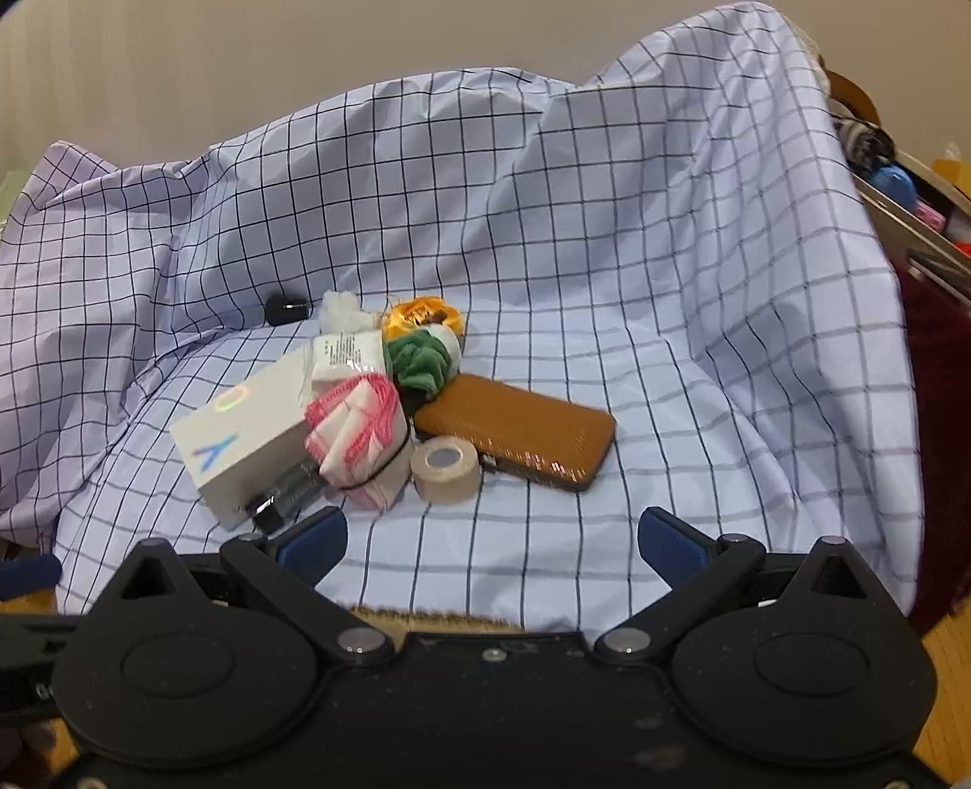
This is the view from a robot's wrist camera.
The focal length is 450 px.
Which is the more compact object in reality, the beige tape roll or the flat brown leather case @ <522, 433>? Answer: the beige tape roll
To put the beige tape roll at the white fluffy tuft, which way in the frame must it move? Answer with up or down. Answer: up
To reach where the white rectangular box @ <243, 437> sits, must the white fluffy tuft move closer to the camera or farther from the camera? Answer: closer
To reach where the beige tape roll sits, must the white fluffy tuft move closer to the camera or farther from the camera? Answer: closer
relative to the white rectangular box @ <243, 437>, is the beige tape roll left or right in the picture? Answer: right
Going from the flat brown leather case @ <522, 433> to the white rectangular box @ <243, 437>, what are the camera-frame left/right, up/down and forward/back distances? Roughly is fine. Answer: left by 0.21 m, down by 0.00 m, back by 0.04 m
